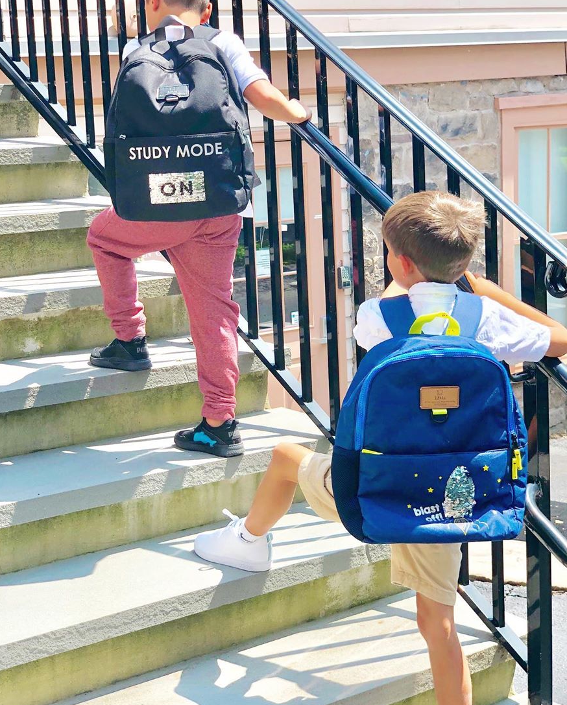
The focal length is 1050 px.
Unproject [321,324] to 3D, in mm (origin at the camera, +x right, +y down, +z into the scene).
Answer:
(254, -187, 7015)

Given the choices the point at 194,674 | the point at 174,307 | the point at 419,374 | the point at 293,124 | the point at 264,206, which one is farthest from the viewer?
the point at 264,206

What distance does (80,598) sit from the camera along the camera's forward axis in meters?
2.46

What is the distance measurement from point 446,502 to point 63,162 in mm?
2394

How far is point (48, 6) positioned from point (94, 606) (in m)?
2.64

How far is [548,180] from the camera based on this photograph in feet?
26.4

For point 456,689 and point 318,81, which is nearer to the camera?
point 456,689

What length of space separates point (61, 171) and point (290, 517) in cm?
167

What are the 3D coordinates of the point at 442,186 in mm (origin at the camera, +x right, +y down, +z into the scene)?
(1096, -1147, 7255)

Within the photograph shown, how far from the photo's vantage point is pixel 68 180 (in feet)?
12.9

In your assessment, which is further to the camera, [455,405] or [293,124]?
[293,124]

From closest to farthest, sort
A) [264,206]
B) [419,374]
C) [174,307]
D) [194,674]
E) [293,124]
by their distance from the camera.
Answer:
[419,374]
[194,674]
[293,124]
[174,307]
[264,206]

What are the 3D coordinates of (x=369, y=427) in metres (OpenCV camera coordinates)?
(0.17, 0.15, 2.03)

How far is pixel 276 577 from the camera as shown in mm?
2640

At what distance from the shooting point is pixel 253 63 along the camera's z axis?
2.80m

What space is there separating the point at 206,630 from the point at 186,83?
4.46 feet

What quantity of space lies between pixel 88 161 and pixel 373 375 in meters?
2.16

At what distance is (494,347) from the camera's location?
2182 mm

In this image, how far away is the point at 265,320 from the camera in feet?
23.2

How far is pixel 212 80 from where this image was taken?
2.64 m

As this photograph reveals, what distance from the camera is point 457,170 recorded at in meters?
2.57

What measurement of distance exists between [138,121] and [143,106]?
4cm

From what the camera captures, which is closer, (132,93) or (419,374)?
(419,374)
